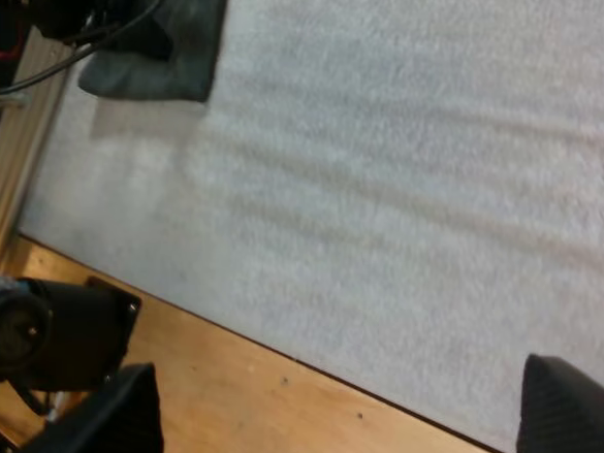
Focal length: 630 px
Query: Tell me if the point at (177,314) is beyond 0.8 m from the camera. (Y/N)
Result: N
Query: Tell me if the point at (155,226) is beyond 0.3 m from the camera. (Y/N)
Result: Y
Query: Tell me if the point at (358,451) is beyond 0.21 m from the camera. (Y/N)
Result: Y
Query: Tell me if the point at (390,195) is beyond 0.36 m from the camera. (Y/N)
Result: Y
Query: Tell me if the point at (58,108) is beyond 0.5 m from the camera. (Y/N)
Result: Y
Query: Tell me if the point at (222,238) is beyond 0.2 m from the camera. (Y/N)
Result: Y
